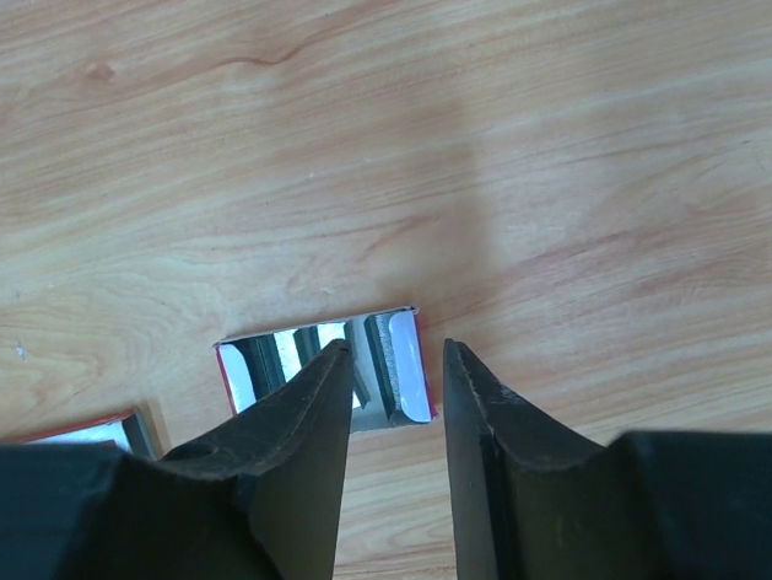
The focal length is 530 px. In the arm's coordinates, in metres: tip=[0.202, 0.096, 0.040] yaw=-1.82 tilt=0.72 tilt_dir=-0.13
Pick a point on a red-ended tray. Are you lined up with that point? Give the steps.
Red-ended tray: at (232, 375)
Going straight down, the gripper lands at: (387, 336)
Error right in the picture: about -0.052 m
Error up in the picture: about -0.014 m
Picture right, in the arm's axes = (cos(yaw), sin(yaw)) = (cos(-1.82), sin(-1.82)) = (-0.247, -0.969)
Picture up, in the arm's axes = (-sin(yaw), cos(yaw)) = (0.969, -0.247)
Move = error right * picture right + error up * picture up = -0.052 * (-0.247, -0.969) + (-0.014) * (0.969, -0.247) = (-0.001, 0.054) m
Target = tip + move = (0.202, 0.096) + (-0.001, 0.054) = (0.201, 0.150) m
Length of the move = sqrt((-0.001)^2 + 0.054^2) = 0.054 m
Lined up (within 0.02 m)? 0.054 >= 0.02, so no
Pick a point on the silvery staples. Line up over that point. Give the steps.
Silvery staples: at (377, 369)
Going straight down, the gripper lands at: (387, 336)
Error right in the picture: about -0.003 m
Error up in the picture: about -0.011 m
Picture right, in the arm's axes = (cos(yaw), sin(yaw)) = (cos(-1.82), sin(-1.82)) = (-0.247, -0.969)
Picture up, in the arm's axes = (-sin(yaw), cos(yaw)) = (0.969, -0.247)
Move = error right * picture right + error up * picture up = -0.003 * (-0.247, -0.969) + (-0.011) * (0.969, -0.247) = (-0.010, 0.006) m
Target = tip + move = (0.202, 0.096) + (-0.010, 0.006) = (0.192, 0.102) m
Length of the move = sqrt((-0.010)^2 + 0.006^2) = 0.012 m
Lined up to begin with (within 0.02 m)? 0.012 < 0.02, so yes
